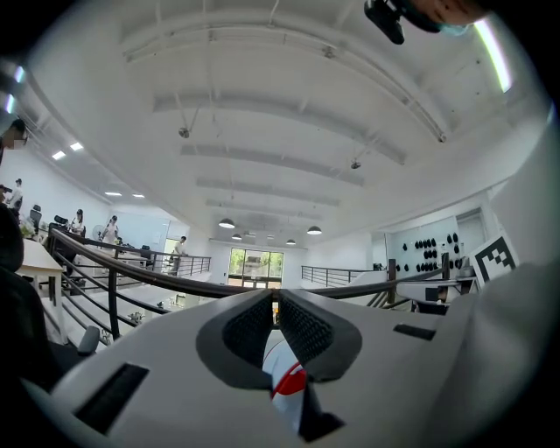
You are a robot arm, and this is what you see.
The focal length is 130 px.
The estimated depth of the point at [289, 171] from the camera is 3.97 m.
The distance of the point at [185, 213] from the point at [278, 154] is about 3.91 m.
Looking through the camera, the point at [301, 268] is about 7.45 m away.
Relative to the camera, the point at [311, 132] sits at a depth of 2.58 m.
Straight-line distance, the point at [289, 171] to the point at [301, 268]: 5.58 m.
